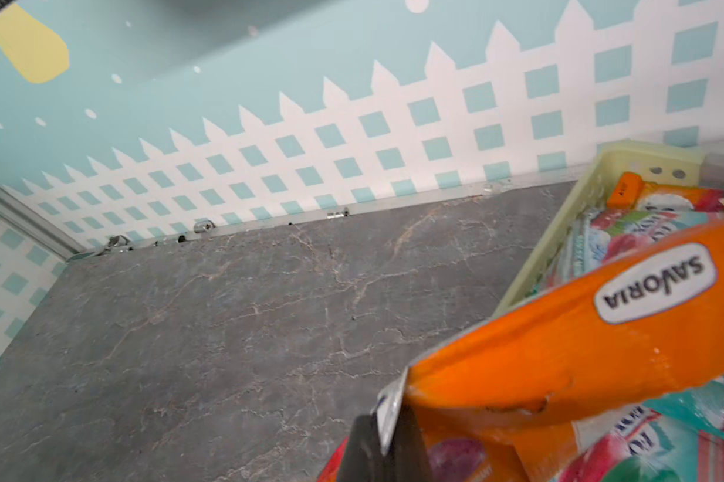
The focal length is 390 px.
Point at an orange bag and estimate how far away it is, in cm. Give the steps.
Location: (670, 316)
Edge pixels: (590, 273), (653, 397)
Apparent size = √((653 - 590)² + (397 - 273)²) = 139 px
Physical size ≈ 2.9 cm
Distance from the camera = focal length × physical size / apparent size = 390 × 2.9 / 139 = 8.1 cm
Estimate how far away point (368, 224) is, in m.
0.492
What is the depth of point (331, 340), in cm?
40.8
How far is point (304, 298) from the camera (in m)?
0.457
